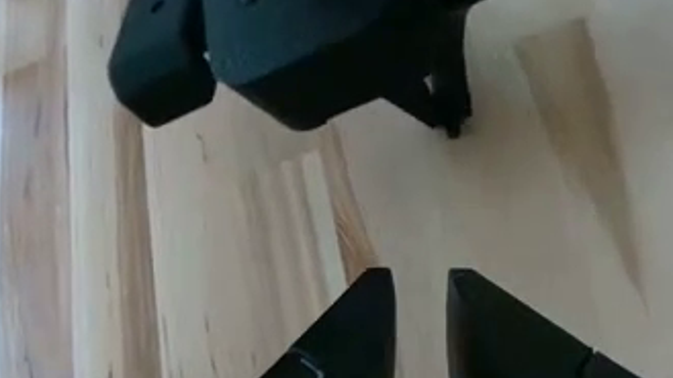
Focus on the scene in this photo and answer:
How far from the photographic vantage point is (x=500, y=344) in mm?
76

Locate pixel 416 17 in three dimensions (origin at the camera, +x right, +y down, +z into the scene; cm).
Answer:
(1.9, -4.1, 15.9)

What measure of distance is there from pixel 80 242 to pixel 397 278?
0.16 meters

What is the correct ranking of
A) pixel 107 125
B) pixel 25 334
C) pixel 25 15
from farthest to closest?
1. pixel 25 15
2. pixel 107 125
3. pixel 25 334

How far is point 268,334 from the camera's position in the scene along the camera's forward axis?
0.27 meters

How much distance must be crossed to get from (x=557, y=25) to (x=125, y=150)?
21.2cm

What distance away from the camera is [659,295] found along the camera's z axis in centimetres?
22.4

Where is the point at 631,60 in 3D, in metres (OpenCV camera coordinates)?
(0.118, -0.052, 0.258)

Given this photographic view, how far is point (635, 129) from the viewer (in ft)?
0.81

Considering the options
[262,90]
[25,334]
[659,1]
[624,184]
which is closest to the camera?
[262,90]

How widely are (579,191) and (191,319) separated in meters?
0.17

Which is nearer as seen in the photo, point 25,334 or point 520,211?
point 520,211

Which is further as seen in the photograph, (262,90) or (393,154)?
(393,154)

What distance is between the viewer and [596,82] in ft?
0.85

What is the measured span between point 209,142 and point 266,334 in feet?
0.32

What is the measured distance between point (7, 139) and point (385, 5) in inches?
11.22

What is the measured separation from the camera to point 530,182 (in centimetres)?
25.5

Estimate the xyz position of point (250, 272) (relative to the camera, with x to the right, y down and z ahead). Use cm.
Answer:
(-3.6, 3.6, 28.4)

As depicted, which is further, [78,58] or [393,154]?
[78,58]

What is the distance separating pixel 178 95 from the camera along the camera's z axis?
0.686 ft

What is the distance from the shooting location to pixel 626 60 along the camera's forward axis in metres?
0.26

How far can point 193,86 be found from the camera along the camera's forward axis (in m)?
0.21

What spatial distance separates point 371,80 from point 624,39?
14.6 centimetres
